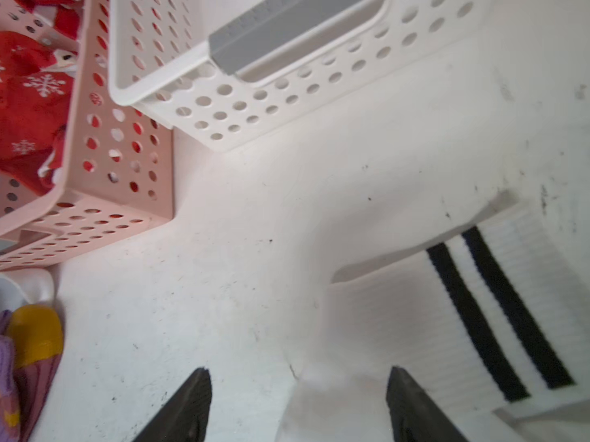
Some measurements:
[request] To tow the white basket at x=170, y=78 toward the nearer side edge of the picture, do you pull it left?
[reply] yes
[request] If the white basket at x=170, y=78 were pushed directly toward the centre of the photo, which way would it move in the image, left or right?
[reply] right
